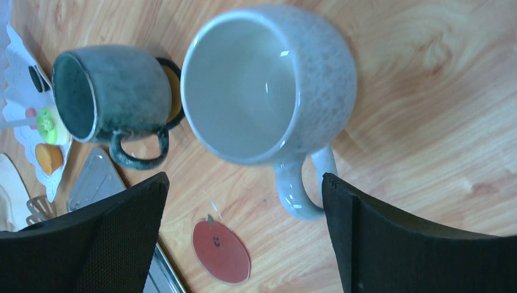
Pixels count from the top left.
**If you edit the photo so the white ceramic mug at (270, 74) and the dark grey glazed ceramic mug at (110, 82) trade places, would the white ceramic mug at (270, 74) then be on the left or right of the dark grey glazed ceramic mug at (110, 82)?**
left

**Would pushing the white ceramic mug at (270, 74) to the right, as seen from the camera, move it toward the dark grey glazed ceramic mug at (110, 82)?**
no

